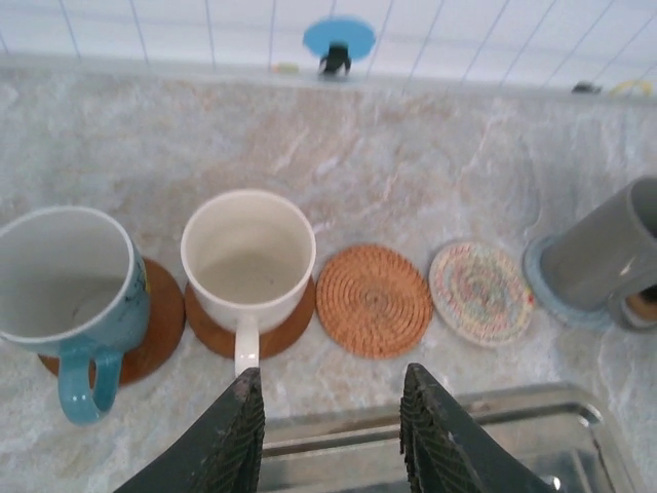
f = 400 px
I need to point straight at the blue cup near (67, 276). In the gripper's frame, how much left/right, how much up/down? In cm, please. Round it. Left 18 centimetres, down 7 centimetres.
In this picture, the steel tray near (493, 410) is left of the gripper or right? Right.
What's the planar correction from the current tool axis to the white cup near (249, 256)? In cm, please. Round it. Left 6 centimetres, down 8 centimetres.
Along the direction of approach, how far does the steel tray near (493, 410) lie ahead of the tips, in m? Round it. 0.16 metres.
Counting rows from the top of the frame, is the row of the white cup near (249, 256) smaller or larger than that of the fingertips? Smaller.
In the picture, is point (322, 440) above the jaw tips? No.
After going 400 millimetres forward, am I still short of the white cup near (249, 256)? No.
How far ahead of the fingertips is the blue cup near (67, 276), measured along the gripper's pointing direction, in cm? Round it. 16 centimetres.
